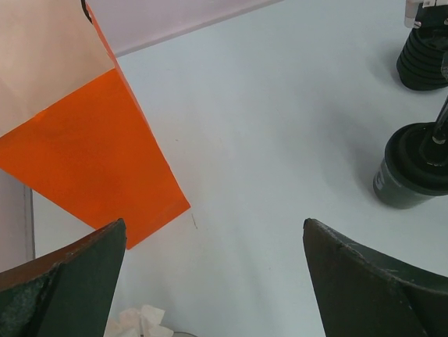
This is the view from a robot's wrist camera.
**What distance along the pointing axis separates the jaws from the takeout coffee?
A. 14.2 centimetres
B. 28.2 centimetres
C. 10.0 centimetres
D. 20.0 centimetres**
A.

**What direction, left or right, puts the gripper in line with the orange paper bag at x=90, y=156?
A. right
B. left**
B.

**State the lateral offset of the takeout coffee with respect to the gripper tips.
A. 21.7 centimetres to the left
B. 21.7 centimetres to the right**
B.

